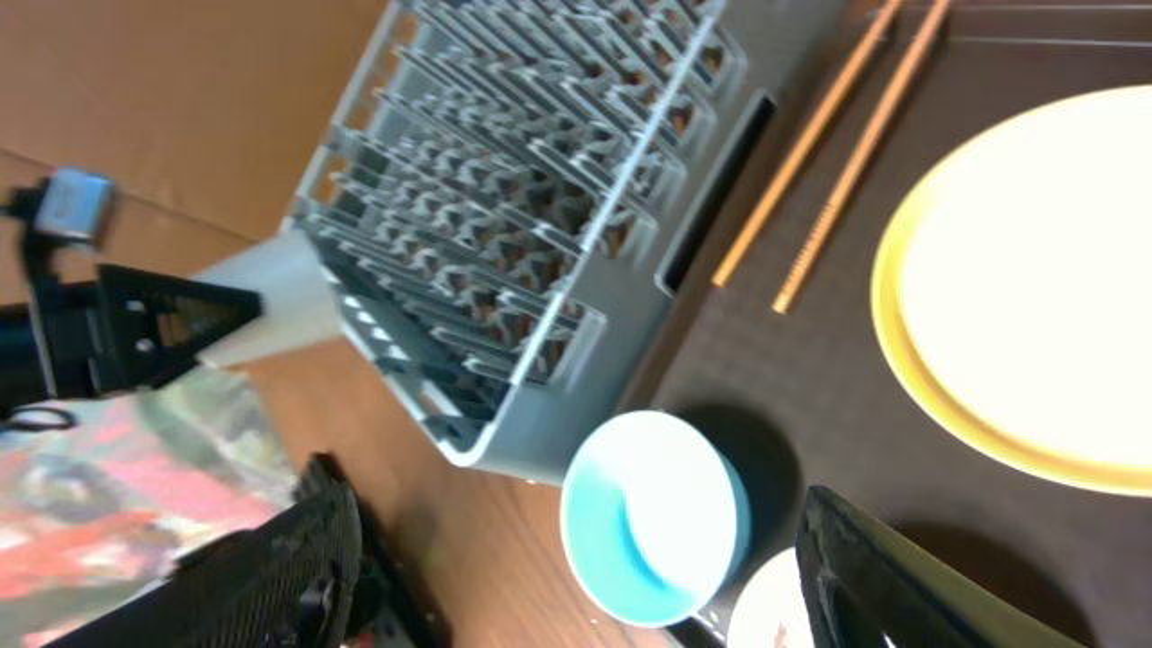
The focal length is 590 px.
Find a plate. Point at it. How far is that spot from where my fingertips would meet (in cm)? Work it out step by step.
Where the fingertips would meet: pixel (569, 536), depth ≈ 9.5 cm
Plate: pixel (1014, 269), depth ≈ 29.0 cm
Forward = object depth - fingertip depth = 29.0 - 9.5 = 19.5 cm
Right of the fingertips ≈ 22.2 cm
Down from the fingertips ≈ -6.1 cm
Distance = sqrt(forward^2 + right^2 + down^2) = sqrt(19.5^2 + 22.2^2 + (-6.1)^2) = 30.2 cm
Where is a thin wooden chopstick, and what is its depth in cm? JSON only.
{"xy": [913, 56], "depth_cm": 34.7}
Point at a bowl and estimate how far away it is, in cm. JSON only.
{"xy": [654, 501], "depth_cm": 38.3}
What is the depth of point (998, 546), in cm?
26.8
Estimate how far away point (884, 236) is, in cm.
33.8
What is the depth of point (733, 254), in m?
0.394
